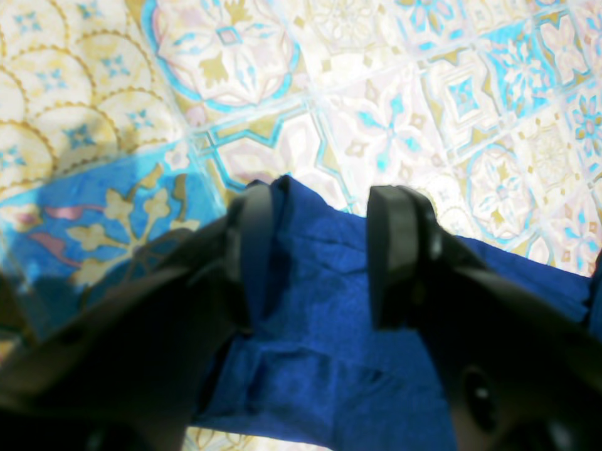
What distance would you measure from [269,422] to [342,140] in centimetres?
17.3

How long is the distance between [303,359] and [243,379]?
3.4cm

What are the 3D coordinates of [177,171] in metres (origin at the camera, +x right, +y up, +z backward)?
(-0.065, 0.029, -0.188)

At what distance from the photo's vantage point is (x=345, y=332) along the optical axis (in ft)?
0.65

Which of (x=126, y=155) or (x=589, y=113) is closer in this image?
(x=126, y=155)

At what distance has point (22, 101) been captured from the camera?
0.17 metres

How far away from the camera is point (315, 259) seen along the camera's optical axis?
0.663 feet

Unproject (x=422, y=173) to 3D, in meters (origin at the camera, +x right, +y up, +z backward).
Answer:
(0.092, 0.039, -0.250)

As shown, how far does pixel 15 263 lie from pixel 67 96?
0.08 m

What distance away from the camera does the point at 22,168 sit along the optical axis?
16.5 centimetres

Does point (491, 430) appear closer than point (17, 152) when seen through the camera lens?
Yes

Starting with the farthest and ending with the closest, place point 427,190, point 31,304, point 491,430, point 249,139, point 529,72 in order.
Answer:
point 529,72, point 427,190, point 249,139, point 31,304, point 491,430

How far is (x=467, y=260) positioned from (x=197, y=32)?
7.63 inches

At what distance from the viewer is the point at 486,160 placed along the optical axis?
27.6cm

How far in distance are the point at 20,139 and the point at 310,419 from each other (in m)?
0.20

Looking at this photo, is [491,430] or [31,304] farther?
[31,304]

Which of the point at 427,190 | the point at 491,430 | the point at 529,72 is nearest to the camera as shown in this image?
the point at 491,430

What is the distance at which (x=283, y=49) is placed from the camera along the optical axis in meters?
0.22

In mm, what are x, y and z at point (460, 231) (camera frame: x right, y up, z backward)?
(126, -5, -259)

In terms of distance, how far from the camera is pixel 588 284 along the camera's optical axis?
11.89 inches

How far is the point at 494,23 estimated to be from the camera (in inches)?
11.63

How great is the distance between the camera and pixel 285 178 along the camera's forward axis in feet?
0.66

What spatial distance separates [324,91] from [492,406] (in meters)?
0.20
